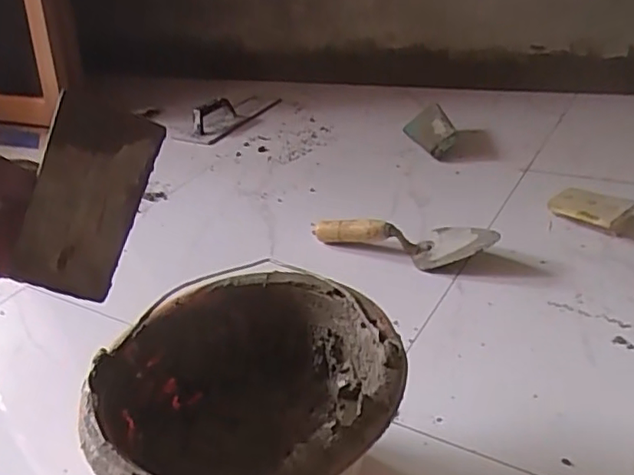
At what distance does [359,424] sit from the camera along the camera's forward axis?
0.405 meters

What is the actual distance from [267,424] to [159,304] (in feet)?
0.506

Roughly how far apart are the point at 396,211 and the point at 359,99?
1.844 feet

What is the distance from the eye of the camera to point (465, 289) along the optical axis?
792mm

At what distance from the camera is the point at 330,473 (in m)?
0.382

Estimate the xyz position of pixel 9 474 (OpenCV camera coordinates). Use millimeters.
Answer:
(-324, 250, 634)

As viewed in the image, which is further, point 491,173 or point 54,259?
point 491,173

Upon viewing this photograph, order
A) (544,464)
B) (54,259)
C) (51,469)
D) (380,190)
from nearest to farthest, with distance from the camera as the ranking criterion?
1. (54,259)
2. (544,464)
3. (51,469)
4. (380,190)

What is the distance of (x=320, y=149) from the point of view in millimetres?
1213

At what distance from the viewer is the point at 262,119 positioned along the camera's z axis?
1390mm

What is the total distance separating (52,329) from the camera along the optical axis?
2.873 feet

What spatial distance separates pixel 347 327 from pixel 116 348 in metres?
0.202

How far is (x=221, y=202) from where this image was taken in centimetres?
111.0

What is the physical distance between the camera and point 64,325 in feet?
2.865

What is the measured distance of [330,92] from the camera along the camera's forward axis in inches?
59.49

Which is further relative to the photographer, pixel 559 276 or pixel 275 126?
pixel 275 126

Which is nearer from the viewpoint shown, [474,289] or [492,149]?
[474,289]

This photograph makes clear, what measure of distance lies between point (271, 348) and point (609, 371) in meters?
0.371

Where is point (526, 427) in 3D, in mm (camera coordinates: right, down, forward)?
(208, 189, 596)

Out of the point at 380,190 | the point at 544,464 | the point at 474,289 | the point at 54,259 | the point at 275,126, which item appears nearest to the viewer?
the point at 54,259

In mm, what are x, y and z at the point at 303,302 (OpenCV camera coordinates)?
(-13, 62, 571)

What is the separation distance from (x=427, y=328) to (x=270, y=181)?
490 mm

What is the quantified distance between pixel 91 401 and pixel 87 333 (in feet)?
1.332
